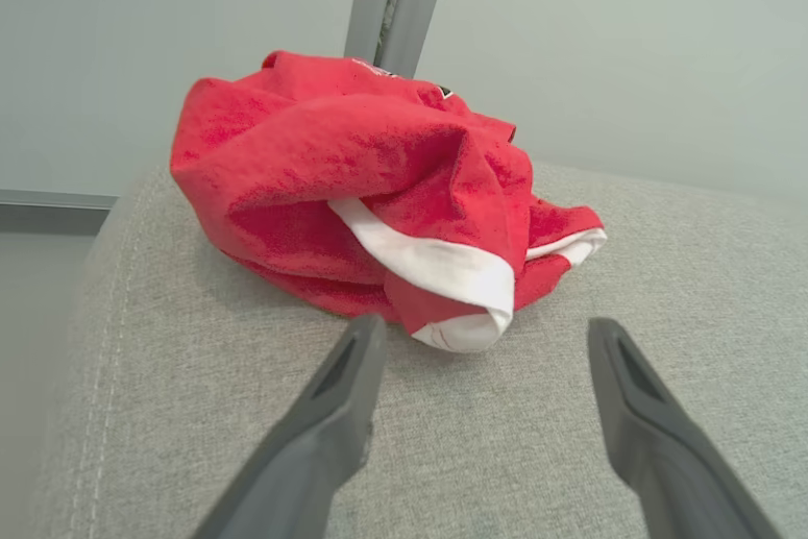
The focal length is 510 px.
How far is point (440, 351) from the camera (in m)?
0.208
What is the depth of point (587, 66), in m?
0.616
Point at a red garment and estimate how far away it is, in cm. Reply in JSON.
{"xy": [353, 181], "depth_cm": 15.7}
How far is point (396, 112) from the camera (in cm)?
15.6
